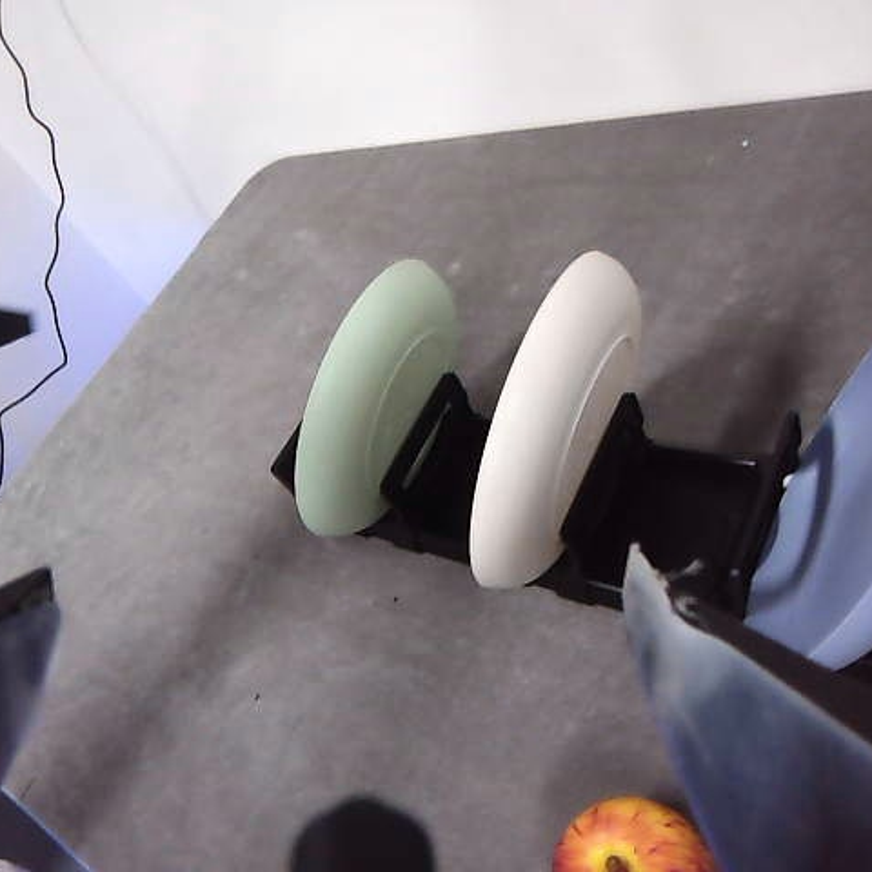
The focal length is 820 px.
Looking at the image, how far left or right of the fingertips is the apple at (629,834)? Right 0.123 m.
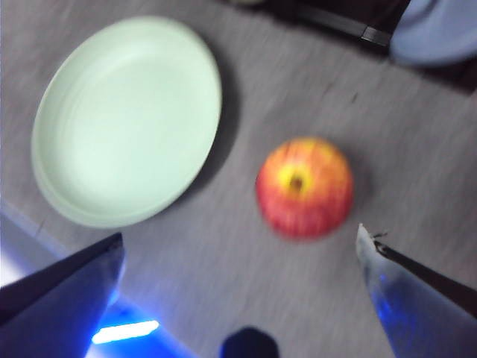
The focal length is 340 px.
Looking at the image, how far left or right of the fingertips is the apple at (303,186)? Right 0.041 m.
